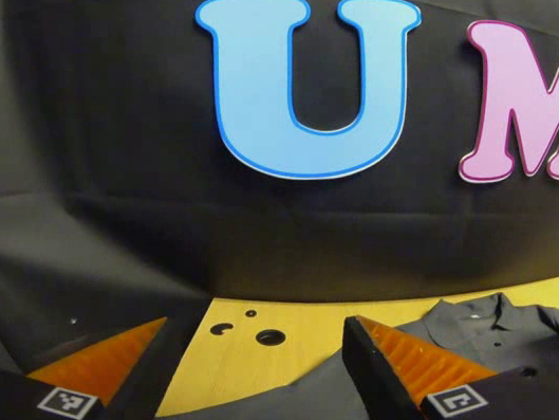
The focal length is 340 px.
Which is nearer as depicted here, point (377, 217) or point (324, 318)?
point (377, 217)

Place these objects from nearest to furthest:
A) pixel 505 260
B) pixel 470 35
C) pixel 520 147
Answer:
pixel 470 35
pixel 520 147
pixel 505 260

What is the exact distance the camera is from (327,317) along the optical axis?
649mm

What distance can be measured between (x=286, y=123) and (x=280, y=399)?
452 millimetres

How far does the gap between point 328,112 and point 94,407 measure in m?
0.468

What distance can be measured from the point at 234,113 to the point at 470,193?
41.9 centimetres

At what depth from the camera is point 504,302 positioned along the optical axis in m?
0.592

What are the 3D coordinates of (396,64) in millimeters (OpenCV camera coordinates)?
(174, -233, 426)

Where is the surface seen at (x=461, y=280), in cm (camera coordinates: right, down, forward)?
(38.9, 18.2, 64.0)

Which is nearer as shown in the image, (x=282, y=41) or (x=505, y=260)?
(x=282, y=41)

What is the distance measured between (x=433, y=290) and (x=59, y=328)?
769 mm

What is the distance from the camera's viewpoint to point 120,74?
434 mm

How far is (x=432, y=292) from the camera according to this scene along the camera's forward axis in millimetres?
665

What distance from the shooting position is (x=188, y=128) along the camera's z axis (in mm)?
475

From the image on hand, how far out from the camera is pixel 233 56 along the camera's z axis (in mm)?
424

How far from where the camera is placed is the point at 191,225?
567 mm

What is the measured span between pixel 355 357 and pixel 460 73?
0.493 metres

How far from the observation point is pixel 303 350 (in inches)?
22.00

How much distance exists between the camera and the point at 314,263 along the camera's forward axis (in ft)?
2.030

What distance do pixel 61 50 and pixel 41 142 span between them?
0.187 metres

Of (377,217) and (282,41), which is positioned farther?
(377,217)

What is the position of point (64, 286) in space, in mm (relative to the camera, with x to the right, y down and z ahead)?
(-400, 178, 536)

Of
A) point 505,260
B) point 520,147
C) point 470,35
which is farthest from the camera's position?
point 505,260
